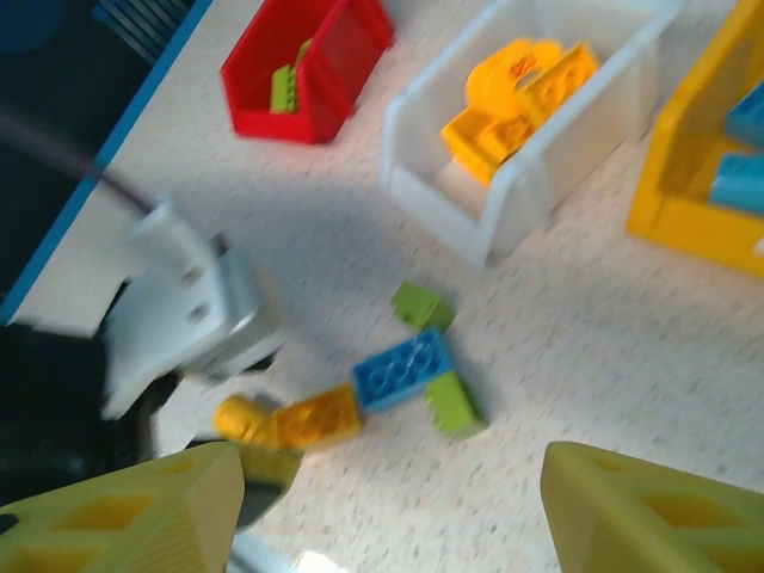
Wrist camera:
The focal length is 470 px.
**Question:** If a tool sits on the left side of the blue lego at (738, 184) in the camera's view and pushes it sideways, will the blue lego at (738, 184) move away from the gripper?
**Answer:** yes

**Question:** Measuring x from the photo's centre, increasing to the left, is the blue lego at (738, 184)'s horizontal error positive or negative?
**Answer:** negative

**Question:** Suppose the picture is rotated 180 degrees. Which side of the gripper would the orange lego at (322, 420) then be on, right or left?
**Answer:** right

